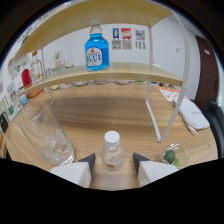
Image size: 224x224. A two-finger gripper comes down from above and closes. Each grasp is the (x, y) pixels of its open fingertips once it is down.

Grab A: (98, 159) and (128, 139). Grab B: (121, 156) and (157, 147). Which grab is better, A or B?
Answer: A

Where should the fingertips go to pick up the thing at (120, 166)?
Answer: [[92, 152], [132, 149]]

